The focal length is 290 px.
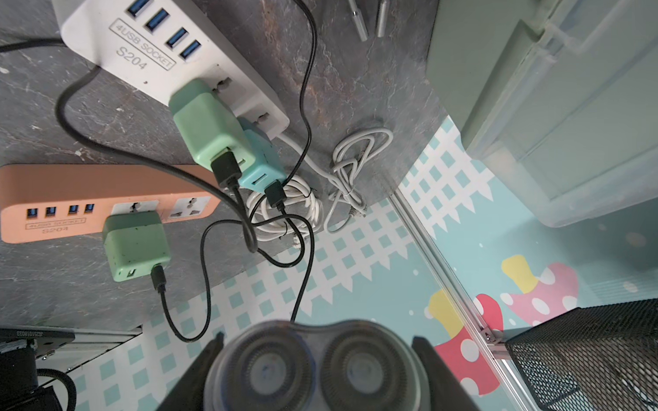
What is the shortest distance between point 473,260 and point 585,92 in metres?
0.592

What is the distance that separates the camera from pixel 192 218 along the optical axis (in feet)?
0.990

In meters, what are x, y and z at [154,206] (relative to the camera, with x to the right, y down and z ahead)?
(-0.156, 0.000, 0.252)

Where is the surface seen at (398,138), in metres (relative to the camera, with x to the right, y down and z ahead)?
(0.119, -0.109, 0.506)

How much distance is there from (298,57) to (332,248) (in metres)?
0.626

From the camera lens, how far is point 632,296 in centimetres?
44.7

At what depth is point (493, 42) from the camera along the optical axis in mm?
217

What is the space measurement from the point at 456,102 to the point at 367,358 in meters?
0.296

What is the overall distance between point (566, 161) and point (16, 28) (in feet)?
1.145

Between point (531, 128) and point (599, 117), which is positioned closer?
point (599, 117)

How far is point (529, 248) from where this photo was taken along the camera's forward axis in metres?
0.566

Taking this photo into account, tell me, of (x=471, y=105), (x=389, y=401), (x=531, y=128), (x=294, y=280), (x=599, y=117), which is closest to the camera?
(x=389, y=401)

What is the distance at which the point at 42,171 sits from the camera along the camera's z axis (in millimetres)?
192

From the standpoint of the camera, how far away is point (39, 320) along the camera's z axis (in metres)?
0.375

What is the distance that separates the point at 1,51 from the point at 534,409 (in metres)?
0.995

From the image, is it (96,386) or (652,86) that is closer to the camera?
(652,86)

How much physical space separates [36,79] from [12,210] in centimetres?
8.5

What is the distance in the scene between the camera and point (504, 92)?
0.729ft

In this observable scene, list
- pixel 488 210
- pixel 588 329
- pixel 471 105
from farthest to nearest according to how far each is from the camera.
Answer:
pixel 488 210
pixel 588 329
pixel 471 105

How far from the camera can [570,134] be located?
0.702ft

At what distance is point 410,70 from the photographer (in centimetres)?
34.4

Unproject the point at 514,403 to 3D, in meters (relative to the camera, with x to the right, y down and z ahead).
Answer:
(0.435, 0.437, 0.733)
